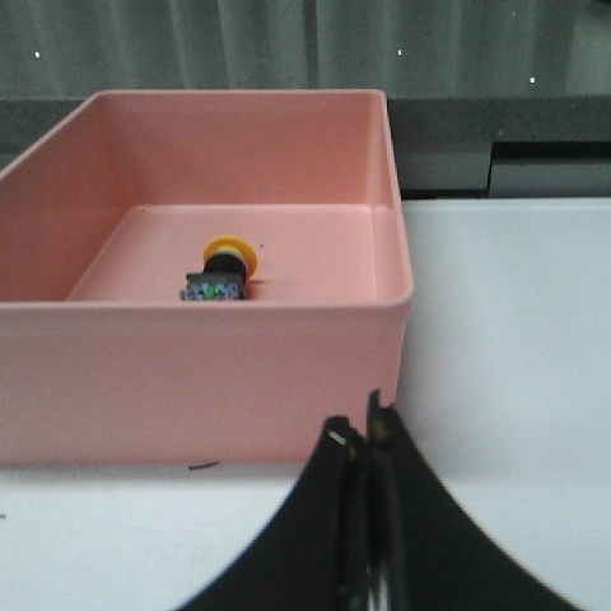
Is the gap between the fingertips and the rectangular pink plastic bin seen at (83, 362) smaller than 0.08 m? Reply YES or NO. NO
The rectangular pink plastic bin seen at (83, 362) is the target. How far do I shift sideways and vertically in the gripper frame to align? left 0.123 m, then down 0.056 m
